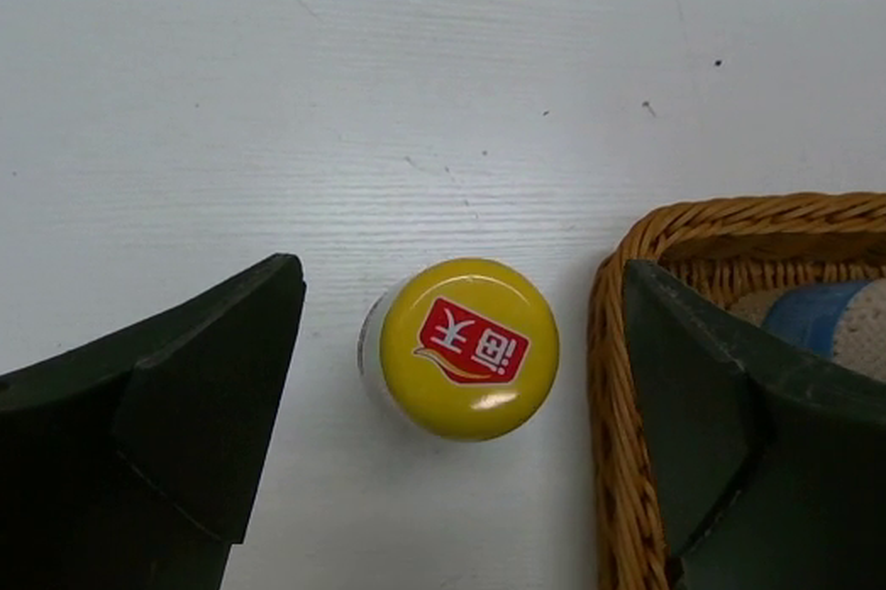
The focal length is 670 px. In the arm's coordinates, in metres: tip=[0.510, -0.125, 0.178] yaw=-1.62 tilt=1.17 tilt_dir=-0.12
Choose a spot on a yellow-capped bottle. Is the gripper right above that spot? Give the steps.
Yellow-capped bottle: at (458, 345)
Spot straight below the gripper: (458, 272)
Gap right in the image ≈ -0.002 m
Gap up in the image ≈ -0.017 m
Image right, in the arm's axes = (cos(yaw), sin(yaw)) = (cos(-1.62), sin(-1.62)) = (-0.049, -0.999)
Image up, in the arm's axes = (-sin(yaw), cos(yaw)) = (0.999, -0.049)
Move = gap right × image right + gap up × image up = -0.002 × (-0.049, -0.999) + (-0.017) × (0.999, -0.049) = (-0.017, 0.003) m
New position = tip + move = (0.510, -0.125) + (-0.017, 0.003) = (0.493, -0.122) m
Length of the move = √((-0.017)² + 0.003²) = 0.017 m
Lined up (within 0.02 m)? 0.017 < 0.02, so yes
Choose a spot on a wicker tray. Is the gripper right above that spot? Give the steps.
Wicker tray: at (737, 246)
Spot straight below the gripper: (458, 272)
Gap right in the image ≈ 0.138 m
Gap up in the image ≈ 0.036 m
Image right, in the arm's axes = (cos(yaw), sin(yaw)) = (cos(-1.62), sin(-1.62)) = (-0.049, -0.999)
Image up, in the arm's axes = (-sin(yaw), cos(yaw)) = (0.999, -0.049)
Move = gap right × image right + gap up × image up = 0.138 × (-0.049, -0.999) + 0.036 × (0.999, -0.049) = (0.029, -0.140) m
New position = tip + move = (0.510, -0.125) + (0.029, -0.140) = (0.539, -0.265) m
Length of the move = √(0.029² + (-0.140)²) = 0.143 m
Lined up (within 0.02 m)? 0.143 ≥ 0.02, so no
